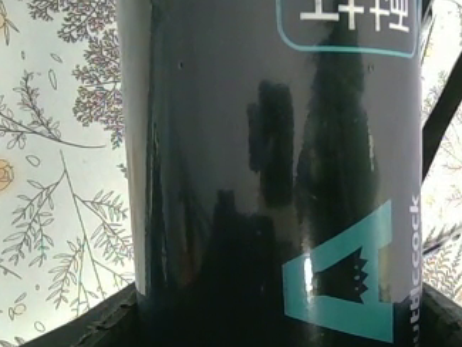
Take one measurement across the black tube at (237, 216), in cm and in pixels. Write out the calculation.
Actual size ≈ 5.8 cm
Endpoints: (135, 216), (418, 216)
Apparent size = 418 - 135 = 283 px
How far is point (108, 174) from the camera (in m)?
0.29
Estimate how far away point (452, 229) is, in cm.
55.3
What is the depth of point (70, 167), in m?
0.27
